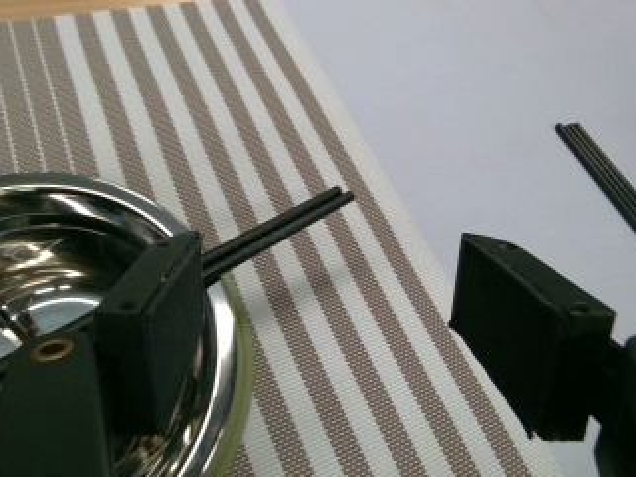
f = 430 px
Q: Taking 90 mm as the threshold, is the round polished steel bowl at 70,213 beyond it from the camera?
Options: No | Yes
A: Yes
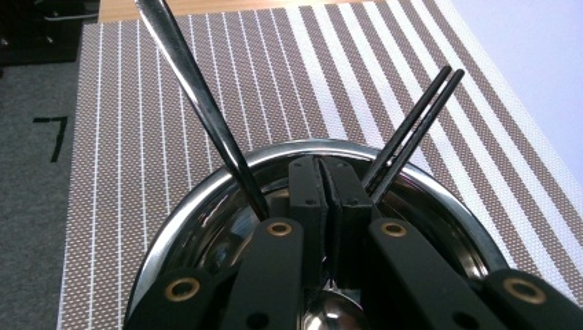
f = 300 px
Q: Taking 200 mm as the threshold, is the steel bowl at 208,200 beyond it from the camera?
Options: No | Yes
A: No
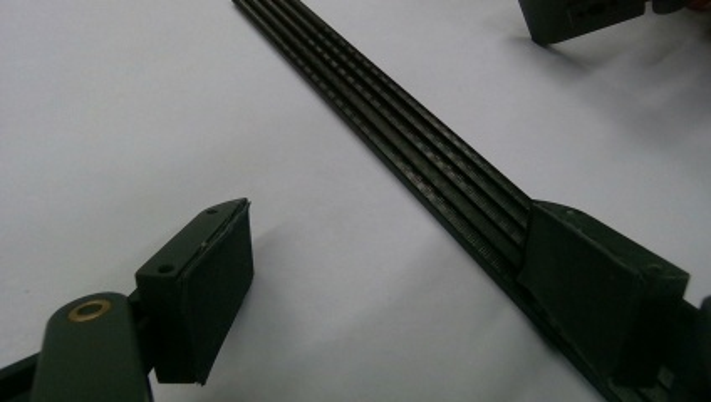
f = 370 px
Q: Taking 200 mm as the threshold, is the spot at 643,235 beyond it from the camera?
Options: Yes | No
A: No
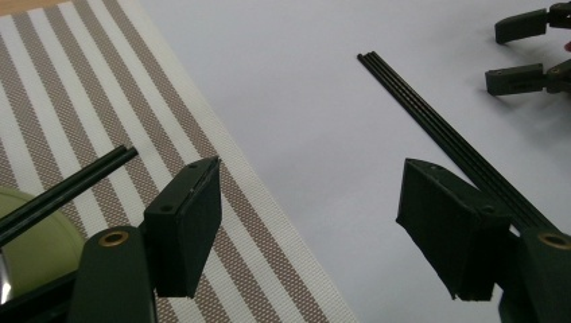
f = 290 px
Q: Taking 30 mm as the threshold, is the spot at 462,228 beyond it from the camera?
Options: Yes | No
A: Yes
